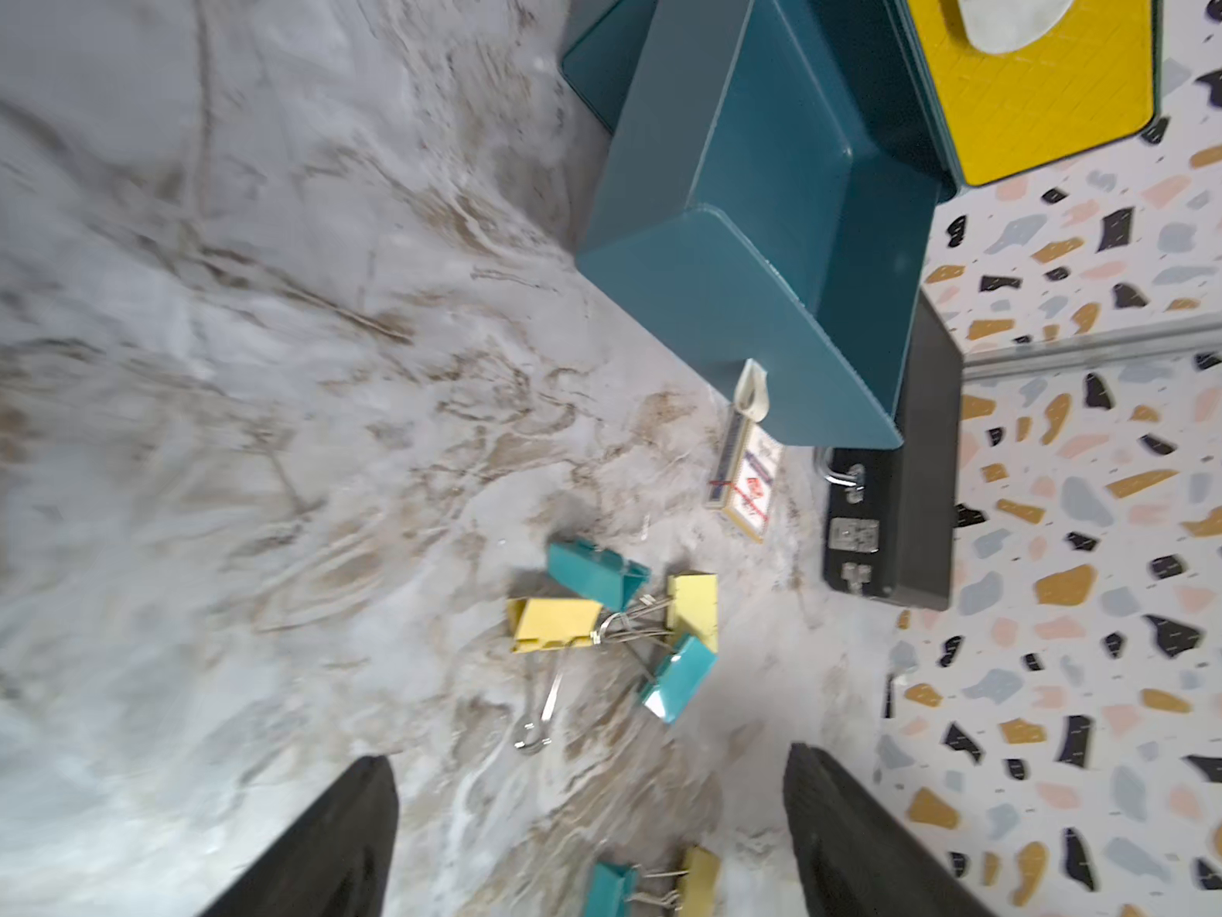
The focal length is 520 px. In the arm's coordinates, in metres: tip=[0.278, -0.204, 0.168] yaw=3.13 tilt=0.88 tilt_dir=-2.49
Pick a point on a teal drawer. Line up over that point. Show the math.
Teal drawer: at (742, 321)
Going straight down, the gripper lands at: (322, 625)
Gap right in the image ≈ 0.121 m
Gap up in the image ≈ 0.114 m
Image right, in the arm's axes = (cos(yaw), sin(yaw)) = (cos(3.13), sin(3.13)) = (-1.000, 0.012)
Image up, in the arm's axes = (-sin(yaw), cos(yaw)) = (-0.012, -1.000)
Move = gap right · image right + gap up · image up = 0.121 · (-1.000, 0.012) + 0.114 · (-0.012, -1.000) = (-0.122, -0.113) m
Target = tip + move = (0.278, -0.204) + (-0.122, -0.113) = (0.156, -0.317) m
Distance to move = √((-0.122)² + (-0.113)²) = 0.166 m
Already lined up (within 0.02 m)? 0.166 ≥ 0.02, so no
